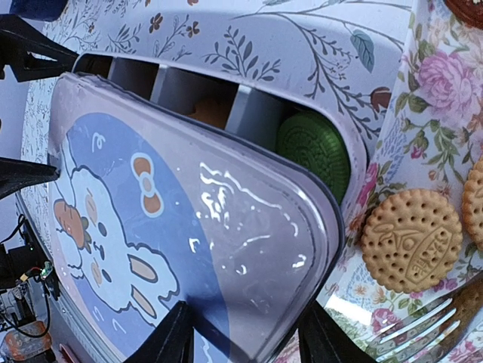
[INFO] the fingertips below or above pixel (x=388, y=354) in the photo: above
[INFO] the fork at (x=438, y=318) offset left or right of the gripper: right: 85 mm
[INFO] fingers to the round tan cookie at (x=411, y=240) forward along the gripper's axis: 9 mm
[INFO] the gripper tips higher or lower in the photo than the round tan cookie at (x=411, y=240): lower
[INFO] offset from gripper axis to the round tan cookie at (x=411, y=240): right: 71 mm, up: 25 mm
